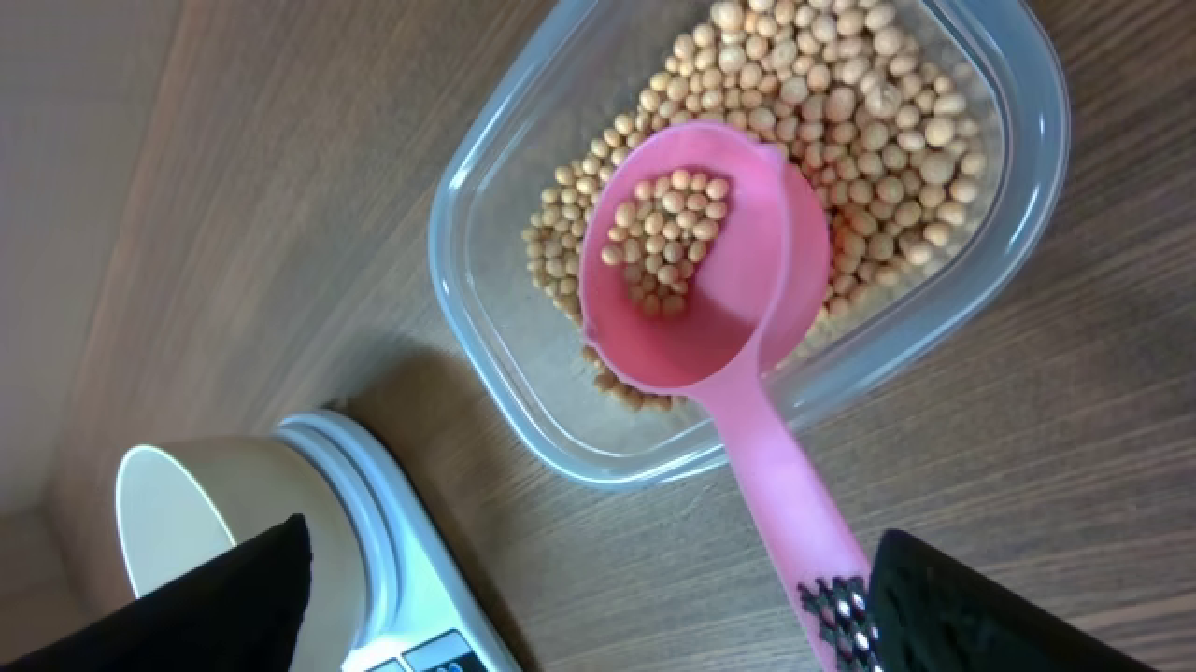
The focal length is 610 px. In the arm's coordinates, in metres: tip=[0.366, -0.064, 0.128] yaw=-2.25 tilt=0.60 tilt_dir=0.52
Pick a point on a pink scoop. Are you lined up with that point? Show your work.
Pink scoop: pixel (699, 355)
Spot straight below the gripper: (728, 434)
Offset right in the picture ≈ -0.023 m
Offset up in the picture ≈ 0.009 m
Picture right, in the arm's axes = (cos(yaw), sin(yaw)) = (cos(-2.25), sin(-2.25)) = (-0.628, -0.778)
Picture up, in the arm's axes = (-sin(yaw), cos(yaw)) = (0.778, -0.628)
Move = offset right × picture right + offset up × picture up = -0.023 × (-0.628, -0.778) + 0.009 × (0.778, -0.628) = (0.021, 0.012) m
Target = tip + move = (0.366, -0.064) + (0.021, 0.012) = (0.387, -0.052) m
Distance to move = √(0.021² + 0.012²) = 0.024 m
Lined up (within 0.02 m)? 0.024 ≥ 0.02, so no
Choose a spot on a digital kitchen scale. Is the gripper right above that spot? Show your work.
Digital kitchen scale: pixel (425, 633)
Spot straight below the gripper: (728, 434)
Offset right in the picture ≈ -0.190 m
Offset up in the picture ≈ -0.183 m
Picture right, in the arm's axes = (cos(yaw), sin(yaw)) = (cos(-2.25), sin(-2.25)) = (-0.628, -0.778)
Picture up, in the arm's axes = (-sin(yaw), cos(yaw)) = (0.778, -0.628)
Move = offset right × picture right + offset up × picture up = -0.190 × (-0.628, -0.778) + (-0.183) × (0.778, -0.628) = (-0.023, 0.263) m
Target = tip + move = (0.366, -0.064) + (-0.023, 0.263) = (0.343, 0.199) m
Distance to move = √((-0.023)² + 0.263²) = 0.264 m
Lined up (within 0.02 m)? 0.264 ≥ 0.02, so no
